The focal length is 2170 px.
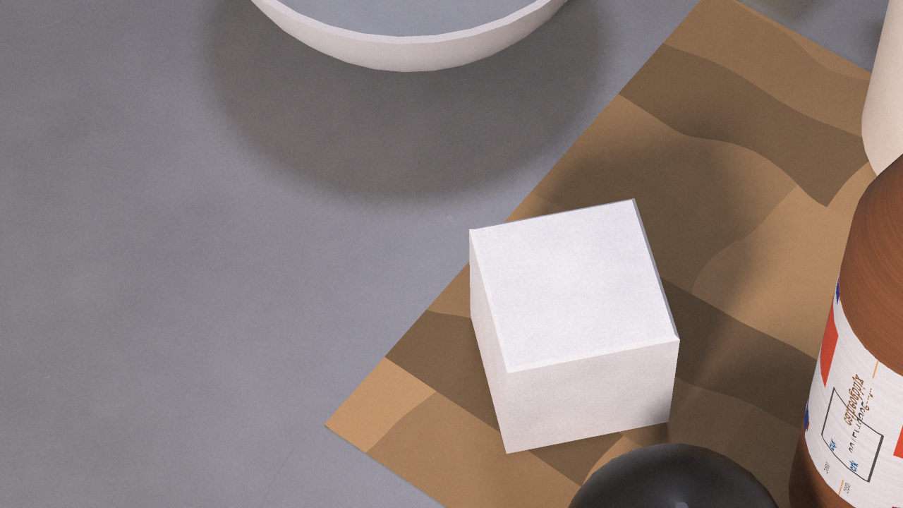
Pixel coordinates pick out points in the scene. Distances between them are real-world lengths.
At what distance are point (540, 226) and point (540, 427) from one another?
61mm

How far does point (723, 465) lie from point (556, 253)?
88 millimetres

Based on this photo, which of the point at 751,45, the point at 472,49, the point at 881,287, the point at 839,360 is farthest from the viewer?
the point at 751,45

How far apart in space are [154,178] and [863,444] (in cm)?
26.7

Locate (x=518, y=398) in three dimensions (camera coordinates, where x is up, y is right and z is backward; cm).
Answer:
(-4.3, 2.0, -64.1)

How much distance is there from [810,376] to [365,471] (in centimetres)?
14.3

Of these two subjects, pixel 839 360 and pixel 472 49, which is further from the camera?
pixel 472 49

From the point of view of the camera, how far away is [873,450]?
1.918 feet

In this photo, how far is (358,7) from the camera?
0.77 m

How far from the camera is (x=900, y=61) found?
0.68 meters

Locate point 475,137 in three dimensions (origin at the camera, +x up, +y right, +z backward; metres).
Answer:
(0.040, 0.008, -0.737)

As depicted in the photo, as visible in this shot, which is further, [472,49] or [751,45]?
[751,45]

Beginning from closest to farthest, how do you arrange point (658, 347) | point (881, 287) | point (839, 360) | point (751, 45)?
point (881, 287), point (839, 360), point (658, 347), point (751, 45)

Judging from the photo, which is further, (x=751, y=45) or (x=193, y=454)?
(x=751, y=45)

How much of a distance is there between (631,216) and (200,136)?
166 millimetres

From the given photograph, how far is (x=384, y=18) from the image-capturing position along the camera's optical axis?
2.499 ft

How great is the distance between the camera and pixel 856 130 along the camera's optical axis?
736mm

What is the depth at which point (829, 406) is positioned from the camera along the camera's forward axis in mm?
592

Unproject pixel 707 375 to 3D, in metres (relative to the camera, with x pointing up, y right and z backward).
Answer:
(-0.038, 0.081, -0.684)

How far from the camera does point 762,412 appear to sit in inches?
26.62

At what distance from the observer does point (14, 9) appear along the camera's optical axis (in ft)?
2.53

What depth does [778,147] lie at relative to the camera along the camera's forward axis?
2.402ft

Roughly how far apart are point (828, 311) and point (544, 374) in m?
0.12
